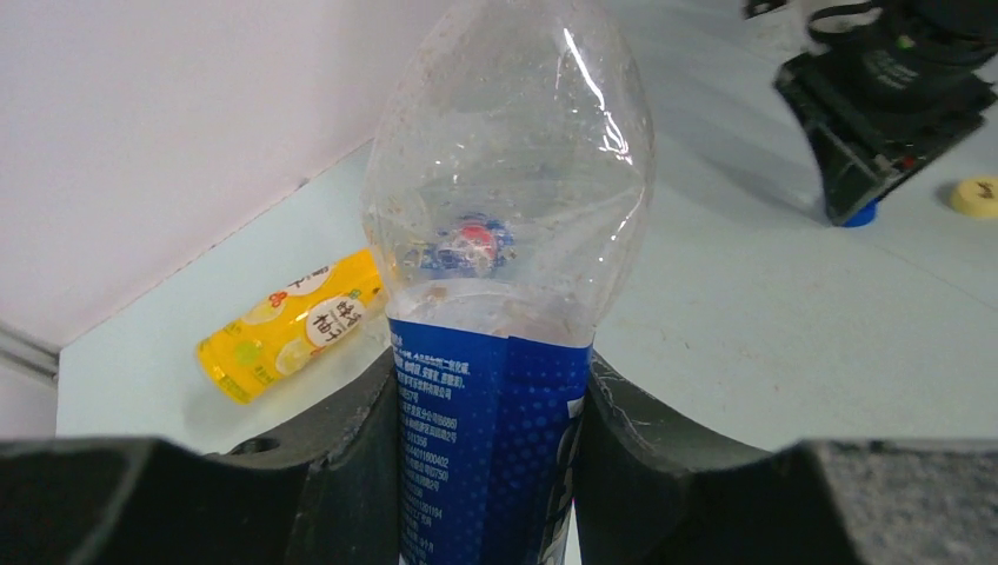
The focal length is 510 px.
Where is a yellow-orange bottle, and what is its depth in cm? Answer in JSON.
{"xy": [265, 346], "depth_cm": 41.2}
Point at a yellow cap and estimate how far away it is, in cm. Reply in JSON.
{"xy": [975, 194], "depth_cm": 35.1}
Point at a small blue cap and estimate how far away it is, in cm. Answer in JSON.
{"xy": [864, 217], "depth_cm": 36.7}
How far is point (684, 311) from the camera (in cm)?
38.0
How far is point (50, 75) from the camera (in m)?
0.47
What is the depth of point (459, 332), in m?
0.10
